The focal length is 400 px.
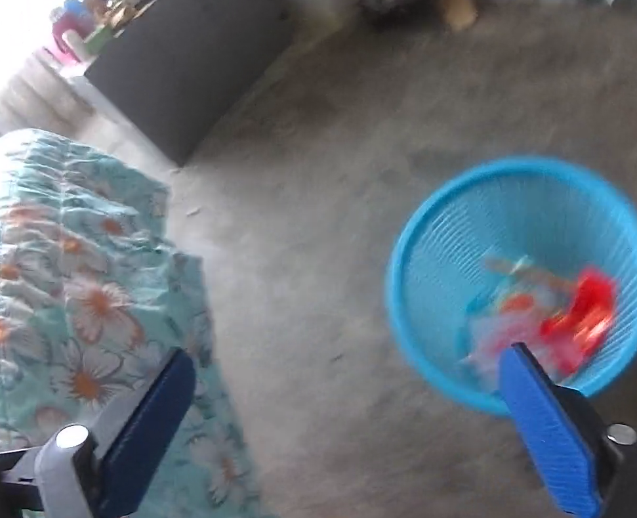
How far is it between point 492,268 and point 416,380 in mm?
190

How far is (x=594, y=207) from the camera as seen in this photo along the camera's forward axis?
0.360 metres

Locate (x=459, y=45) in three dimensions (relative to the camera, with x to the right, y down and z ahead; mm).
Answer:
(335, -517, 837)

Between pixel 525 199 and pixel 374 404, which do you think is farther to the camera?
pixel 374 404

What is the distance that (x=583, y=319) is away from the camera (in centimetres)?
37.3

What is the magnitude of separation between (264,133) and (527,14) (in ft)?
2.502

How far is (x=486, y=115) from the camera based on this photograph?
0.703 metres

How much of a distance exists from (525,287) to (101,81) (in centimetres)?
100.8

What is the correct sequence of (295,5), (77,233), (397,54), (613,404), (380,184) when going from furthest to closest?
(295,5), (397,54), (380,184), (613,404), (77,233)

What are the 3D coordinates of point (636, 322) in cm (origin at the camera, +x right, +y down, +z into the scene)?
(27.7, 5.9, 27.0)

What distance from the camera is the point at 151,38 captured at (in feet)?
2.851

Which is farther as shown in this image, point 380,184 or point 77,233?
point 380,184

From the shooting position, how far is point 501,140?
66.2 cm

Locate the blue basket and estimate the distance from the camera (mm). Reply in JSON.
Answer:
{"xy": [443, 213], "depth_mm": 417}

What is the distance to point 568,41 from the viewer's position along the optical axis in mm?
692

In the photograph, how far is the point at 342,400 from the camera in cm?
58.3

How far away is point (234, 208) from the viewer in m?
0.909

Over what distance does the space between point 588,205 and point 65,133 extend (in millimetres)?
2463
